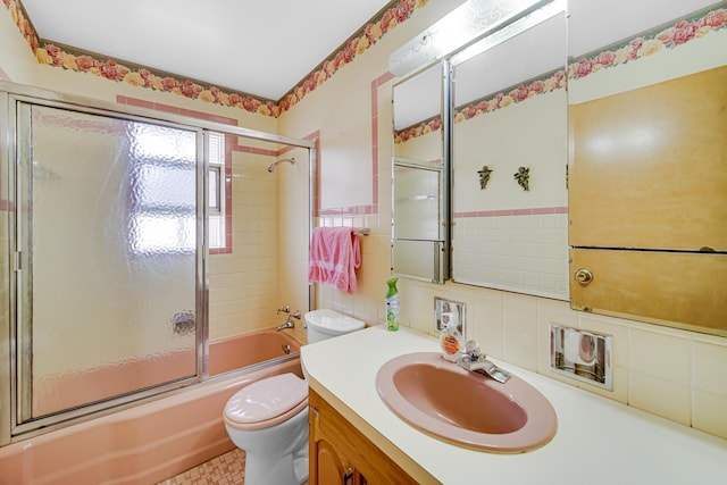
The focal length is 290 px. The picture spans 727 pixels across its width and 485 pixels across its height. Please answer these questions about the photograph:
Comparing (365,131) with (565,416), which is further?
(365,131)

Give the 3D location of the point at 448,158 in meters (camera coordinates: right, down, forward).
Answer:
(0.34, -0.34, 1.16)

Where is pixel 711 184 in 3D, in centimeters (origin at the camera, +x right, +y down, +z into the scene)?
(73, -12, 60)

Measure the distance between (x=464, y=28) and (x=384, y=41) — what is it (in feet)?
1.81

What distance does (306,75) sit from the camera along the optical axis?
213 centimetres

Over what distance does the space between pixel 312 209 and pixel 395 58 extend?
116cm

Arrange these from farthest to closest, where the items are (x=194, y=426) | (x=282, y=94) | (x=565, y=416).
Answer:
(x=282, y=94)
(x=194, y=426)
(x=565, y=416)

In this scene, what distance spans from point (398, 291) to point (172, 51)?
82.2 inches

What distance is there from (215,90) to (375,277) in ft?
6.65

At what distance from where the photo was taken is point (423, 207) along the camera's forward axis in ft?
4.14

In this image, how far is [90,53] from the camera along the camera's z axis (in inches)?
73.3

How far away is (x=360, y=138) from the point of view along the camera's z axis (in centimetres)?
165

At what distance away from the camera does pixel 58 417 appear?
1.30m

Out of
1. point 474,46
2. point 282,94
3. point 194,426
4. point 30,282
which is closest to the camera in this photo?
point 474,46

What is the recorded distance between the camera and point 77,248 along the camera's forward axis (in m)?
1.38

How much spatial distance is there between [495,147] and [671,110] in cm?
44

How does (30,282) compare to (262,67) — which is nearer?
(30,282)

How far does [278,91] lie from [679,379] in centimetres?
274

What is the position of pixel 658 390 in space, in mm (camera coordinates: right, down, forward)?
(711, 356, 688)

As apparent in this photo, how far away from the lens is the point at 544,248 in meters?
0.88

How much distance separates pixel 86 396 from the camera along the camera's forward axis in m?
1.39

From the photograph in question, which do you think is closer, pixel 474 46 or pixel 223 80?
pixel 474 46

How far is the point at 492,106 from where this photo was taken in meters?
1.03
